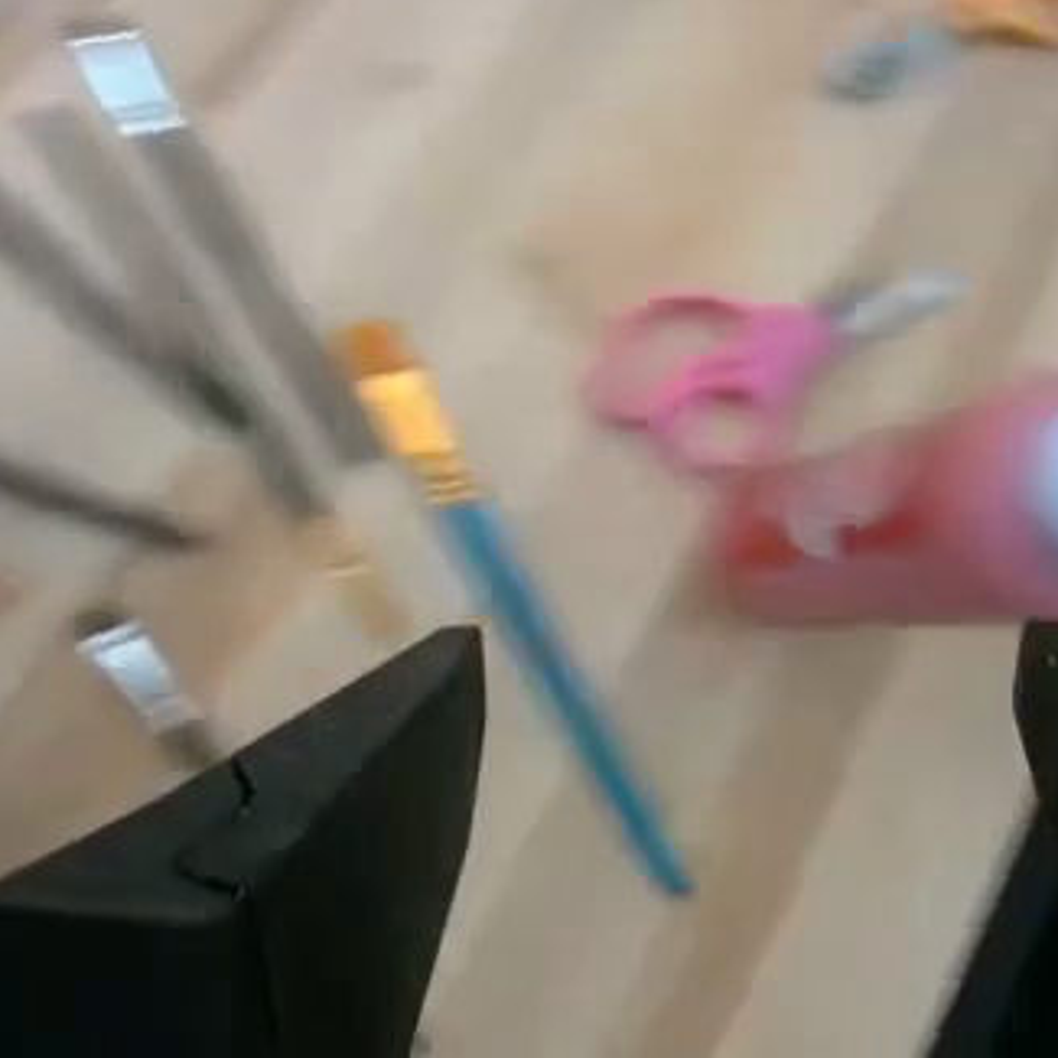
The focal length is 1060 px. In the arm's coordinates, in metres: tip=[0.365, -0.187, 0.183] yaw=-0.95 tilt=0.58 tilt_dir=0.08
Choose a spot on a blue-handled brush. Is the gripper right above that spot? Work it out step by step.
Blue-handled brush: pixel (538, 652)
Going straight down, the gripper lands at: (472, 646)
Gap right in the image ≈ 0.017 m
Gap up in the image ≈ -0.001 m
Image right, in the arm's axes = (cos(yaw), sin(yaw)) = (cos(-0.95), sin(-0.95)) = (0.582, -0.813)
Image up, in the arm's axes = (-sin(yaw), cos(yaw)) = (0.813, 0.582)
Move = gap right × image right + gap up × image up = 0.017 × (0.582, -0.813) + (-0.001) × (0.813, 0.582) = (0.009, -0.014) m
New position = tip + move = (0.365, -0.187) + (0.009, -0.014) = (0.374, -0.201) m
Distance to move = √(0.009² + (-0.014)²) = 0.017 m
Lined up (within 0.02 m)? 0.017 < 0.02, so yes
